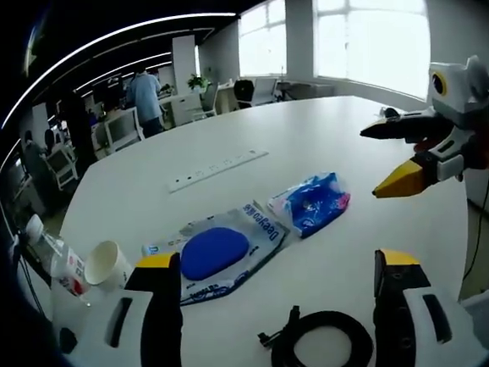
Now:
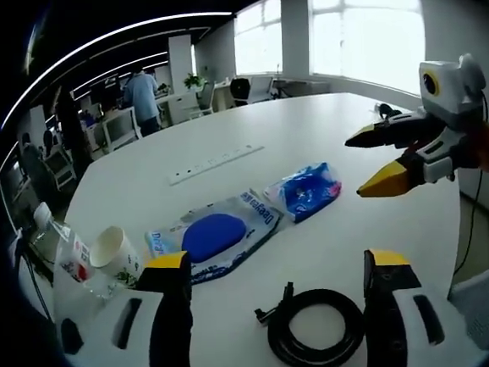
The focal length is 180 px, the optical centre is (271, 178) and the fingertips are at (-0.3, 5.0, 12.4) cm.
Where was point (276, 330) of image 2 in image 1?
[281, 354]
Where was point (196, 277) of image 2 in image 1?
[196, 296]
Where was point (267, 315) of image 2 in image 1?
[271, 339]
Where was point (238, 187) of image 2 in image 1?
[240, 197]
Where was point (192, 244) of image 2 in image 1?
[191, 260]
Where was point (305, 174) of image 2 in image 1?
[312, 185]
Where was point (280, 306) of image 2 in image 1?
[285, 329]
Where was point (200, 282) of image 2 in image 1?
[200, 301]
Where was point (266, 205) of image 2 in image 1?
[270, 219]
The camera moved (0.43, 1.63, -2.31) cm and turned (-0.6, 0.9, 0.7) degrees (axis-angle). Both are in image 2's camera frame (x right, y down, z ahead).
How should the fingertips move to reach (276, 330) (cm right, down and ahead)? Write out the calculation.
In image 1: (281, 354)
Lens distortion: too large to triangulate
Estimated depth ≈ 14.3 cm
Right of the camera ≈ 0.6 cm
Down from the camera ≈ 16.5 cm
From the fingertips = (right, down, depth) - fingertips = (0.6, 16.5, 14.3) - (-0.3, 5.0, 12.4) = (0.9, 11.5, 1.9) cm
If I closed now, would that point be between the fingertips? no
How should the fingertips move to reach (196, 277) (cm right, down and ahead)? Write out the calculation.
In image 1: (196, 296)
Lens distortion: too large to triangulate
Estimated depth ≈ 20.2 cm
Right of the camera ≈ -10.2 cm
Down from the camera ≈ 13.5 cm
From the fingertips = (right, down, depth) - fingertips = (-10.2, 13.5, 20.2) - (-0.3, 5.0, 12.4) = (-9.9, 8.5, 7.8) cm
If I closed now, would that point be between the fingertips? no
